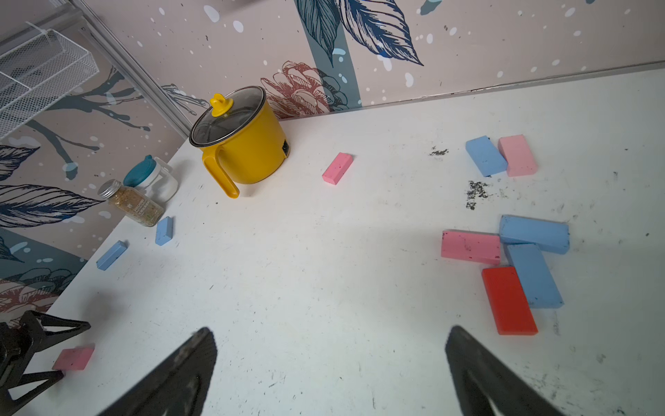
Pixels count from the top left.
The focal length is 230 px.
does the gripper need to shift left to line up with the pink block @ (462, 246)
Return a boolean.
false
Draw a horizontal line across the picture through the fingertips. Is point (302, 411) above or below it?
below
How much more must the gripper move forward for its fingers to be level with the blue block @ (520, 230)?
167 millimetres
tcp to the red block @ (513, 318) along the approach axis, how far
97 millimetres
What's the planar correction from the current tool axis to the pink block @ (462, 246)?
right 156 millimetres, down 78 millimetres
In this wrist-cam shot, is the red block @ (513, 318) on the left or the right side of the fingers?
right
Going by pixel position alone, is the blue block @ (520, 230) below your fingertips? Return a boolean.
false
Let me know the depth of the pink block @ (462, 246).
280 millimetres
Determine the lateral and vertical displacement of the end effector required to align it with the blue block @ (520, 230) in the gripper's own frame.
right 217 millimetres, down 56 millimetres
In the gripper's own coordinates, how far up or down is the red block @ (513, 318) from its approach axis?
down 106 millimetres
